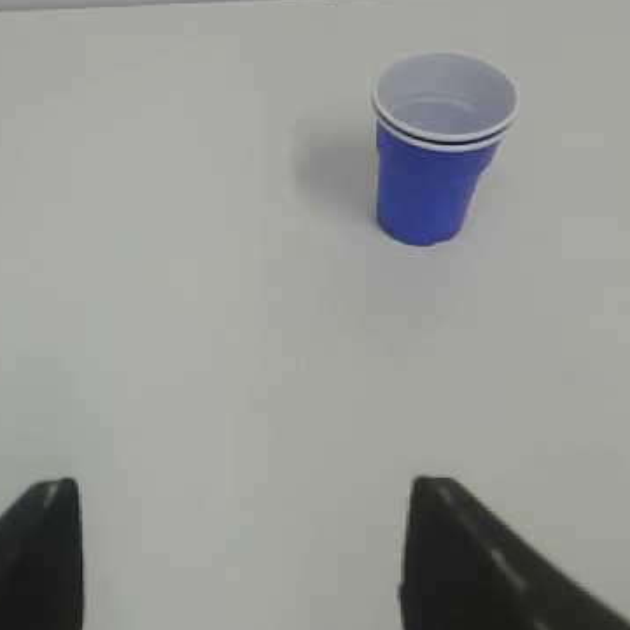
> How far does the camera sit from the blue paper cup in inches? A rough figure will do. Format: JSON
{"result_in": 19}
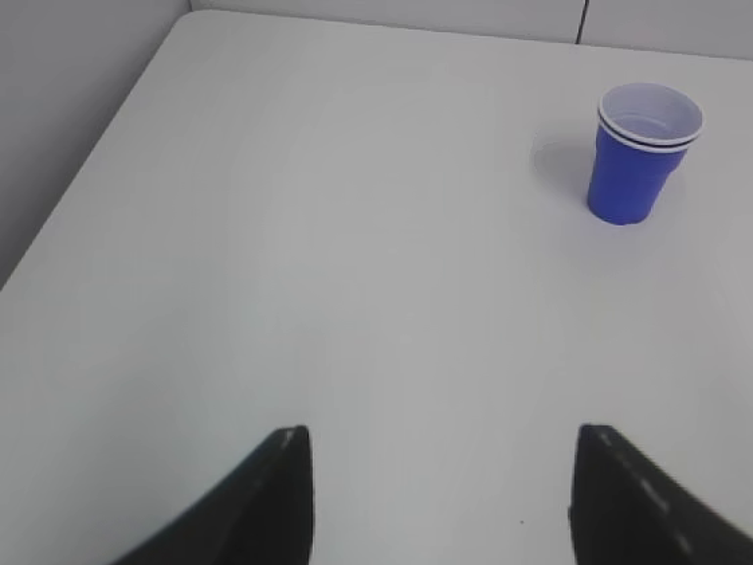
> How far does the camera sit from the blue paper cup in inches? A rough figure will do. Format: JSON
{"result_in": 18}
